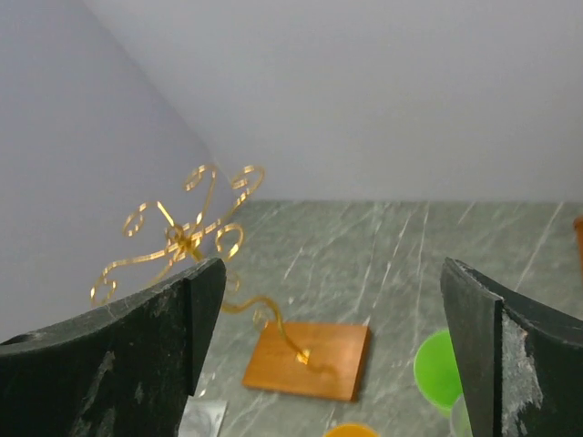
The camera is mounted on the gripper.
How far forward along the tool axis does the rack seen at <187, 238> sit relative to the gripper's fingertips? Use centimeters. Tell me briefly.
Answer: 19.5 centimetres along the approach axis.
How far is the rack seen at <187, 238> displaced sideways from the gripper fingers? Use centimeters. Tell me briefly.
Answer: About 18.3 centimetres to the left, I think.
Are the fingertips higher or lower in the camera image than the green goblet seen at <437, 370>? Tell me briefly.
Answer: The fingertips are higher in the camera image.
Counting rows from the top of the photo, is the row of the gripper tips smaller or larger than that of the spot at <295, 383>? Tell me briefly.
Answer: The row number is smaller for the gripper tips.
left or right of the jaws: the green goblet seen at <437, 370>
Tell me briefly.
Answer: It's right for the green goblet seen at <437, 370>.
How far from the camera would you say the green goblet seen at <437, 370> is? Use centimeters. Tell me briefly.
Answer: Roughly 42.8 centimetres from the viewpoint.
